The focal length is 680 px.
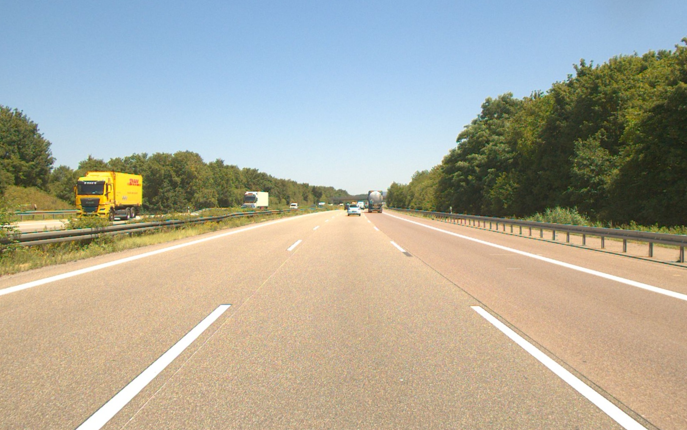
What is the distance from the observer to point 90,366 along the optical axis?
252 inches

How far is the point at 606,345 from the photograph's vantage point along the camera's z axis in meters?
7.65

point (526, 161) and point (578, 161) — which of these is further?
point (526, 161)

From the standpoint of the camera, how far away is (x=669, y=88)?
3740cm

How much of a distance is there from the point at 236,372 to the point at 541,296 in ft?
22.7

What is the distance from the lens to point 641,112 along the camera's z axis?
42.2 metres

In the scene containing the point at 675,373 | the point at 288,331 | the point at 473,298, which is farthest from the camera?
the point at 473,298

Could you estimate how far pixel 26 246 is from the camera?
1642cm

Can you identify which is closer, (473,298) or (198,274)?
(473,298)

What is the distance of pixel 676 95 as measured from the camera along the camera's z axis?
122ft

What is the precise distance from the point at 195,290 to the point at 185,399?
6592 millimetres

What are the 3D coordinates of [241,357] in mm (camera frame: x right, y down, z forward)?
(-1023, 1356, 6879)

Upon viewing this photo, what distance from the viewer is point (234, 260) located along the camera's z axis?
1813 centimetres

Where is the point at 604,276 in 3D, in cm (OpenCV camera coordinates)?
(581, 131, 1516)

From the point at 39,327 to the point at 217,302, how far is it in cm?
278

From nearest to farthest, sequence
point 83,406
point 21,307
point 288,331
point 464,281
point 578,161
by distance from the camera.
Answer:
1. point 83,406
2. point 288,331
3. point 21,307
4. point 464,281
5. point 578,161

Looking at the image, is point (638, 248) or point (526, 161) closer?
point (638, 248)

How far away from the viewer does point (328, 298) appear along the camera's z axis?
11.2 meters

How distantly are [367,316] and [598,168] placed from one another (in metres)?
43.4

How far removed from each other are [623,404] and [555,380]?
84 cm

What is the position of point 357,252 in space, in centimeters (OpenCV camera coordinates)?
(47, 114, 2199)

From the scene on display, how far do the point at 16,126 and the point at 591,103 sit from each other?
63.3 meters

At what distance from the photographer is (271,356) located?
6.84 metres
